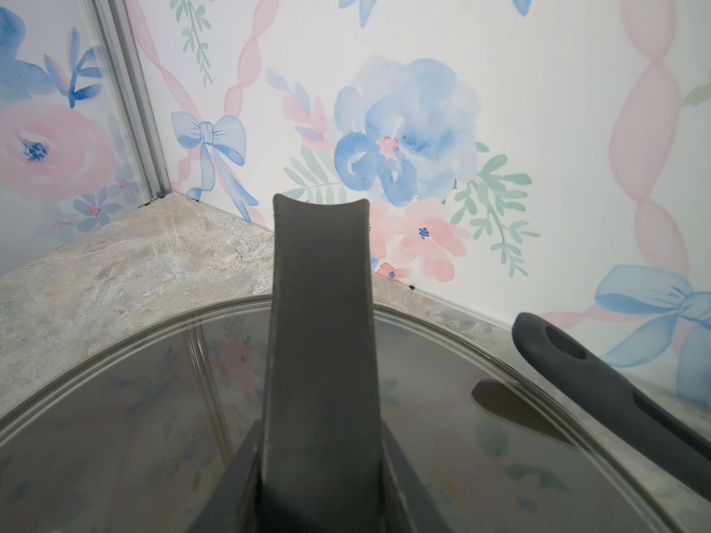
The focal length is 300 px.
Measure how far pixel (585,101) and pixel (436,261) are from each other. Answer in cm. Return JSON.
Answer: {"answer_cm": 18.8}
the camera and pixel (195,202) less than 100 cm apart? Return JSON.
Answer: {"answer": true}
Looking at this photo, what's the depth of pixel (585,101)? Answer in cm. Return JSON.
Answer: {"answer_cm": 26.2}
